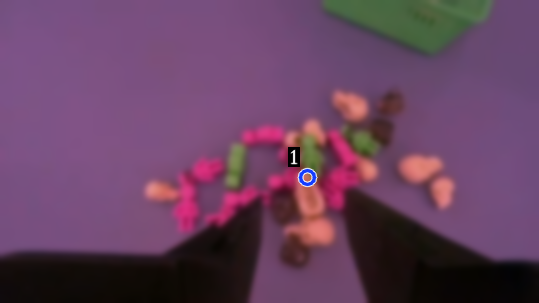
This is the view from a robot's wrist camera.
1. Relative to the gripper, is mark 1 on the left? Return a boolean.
False
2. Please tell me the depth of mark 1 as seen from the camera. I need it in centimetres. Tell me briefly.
Mark 1 sits about 19.6 centimetres away.
